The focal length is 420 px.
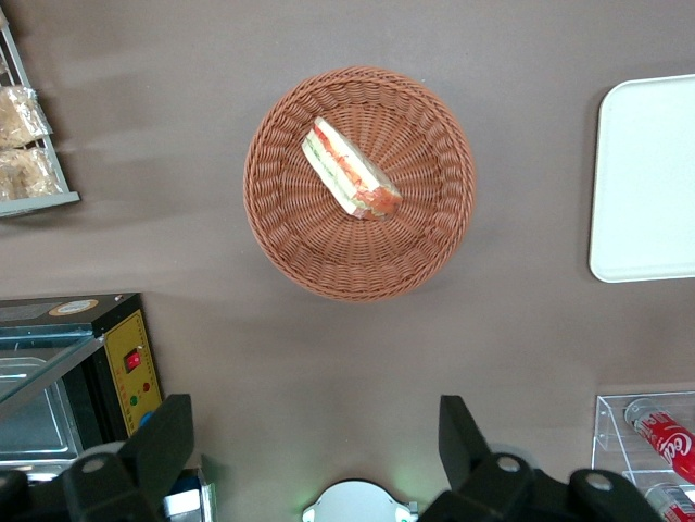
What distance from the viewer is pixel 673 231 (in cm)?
57.7

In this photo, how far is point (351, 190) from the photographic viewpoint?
1.525 ft

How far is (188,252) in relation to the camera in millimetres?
626

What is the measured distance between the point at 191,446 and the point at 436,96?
46.2 cm

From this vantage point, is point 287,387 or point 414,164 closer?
point 414,164

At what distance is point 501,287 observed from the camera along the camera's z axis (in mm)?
614

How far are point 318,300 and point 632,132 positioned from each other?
0.48 m

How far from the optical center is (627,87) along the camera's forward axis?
531 millimetres

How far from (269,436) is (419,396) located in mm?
261

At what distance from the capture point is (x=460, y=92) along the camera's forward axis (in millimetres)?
546

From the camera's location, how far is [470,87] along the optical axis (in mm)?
543

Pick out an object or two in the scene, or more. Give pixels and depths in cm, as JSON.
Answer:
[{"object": "cream tray", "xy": [646, 179], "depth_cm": 56.1}, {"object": "round reddish-brown basket", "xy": [282, 234], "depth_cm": 58.4}, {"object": "yellow panel", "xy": [129, 375], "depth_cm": 60.0}, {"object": "sandwich", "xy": [351, 172], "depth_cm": 47.3}]

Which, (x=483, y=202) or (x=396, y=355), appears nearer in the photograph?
(x=483, y=202)

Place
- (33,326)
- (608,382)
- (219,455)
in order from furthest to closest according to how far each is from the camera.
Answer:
1. (219,455)
2. (608,382)
3. (33,326)

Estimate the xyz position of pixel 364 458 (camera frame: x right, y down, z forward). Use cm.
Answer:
(2.3, 32.3, 70.9)

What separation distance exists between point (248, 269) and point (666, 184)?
0.59 metres

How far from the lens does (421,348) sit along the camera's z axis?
0.65 metres

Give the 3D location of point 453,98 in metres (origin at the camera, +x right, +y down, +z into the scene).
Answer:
(0.134, -0.219, 0.548)
